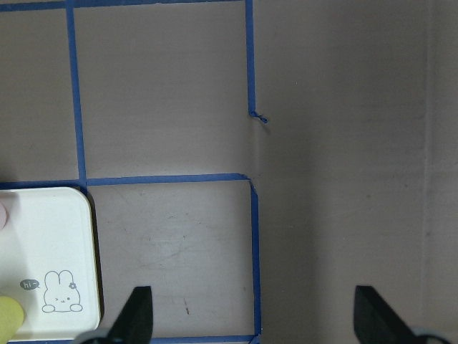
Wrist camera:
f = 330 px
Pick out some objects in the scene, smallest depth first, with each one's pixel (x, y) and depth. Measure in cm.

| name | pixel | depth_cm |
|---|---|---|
| yellow round object | [11, 313] | 45.6 |
| pink round object | [3, 213] | 45.9 |
| white rectangular tray | [48, 263] | 47.6 |

